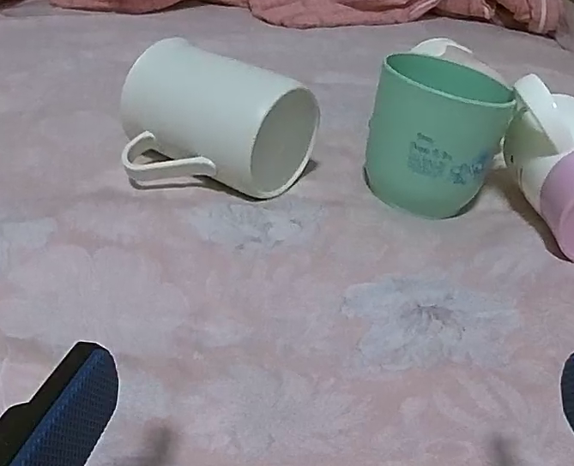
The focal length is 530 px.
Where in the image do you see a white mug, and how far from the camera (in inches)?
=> (221,118), 11.3 in
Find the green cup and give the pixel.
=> (438,134)
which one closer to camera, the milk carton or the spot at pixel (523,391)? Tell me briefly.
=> I can't spot any milk carton.
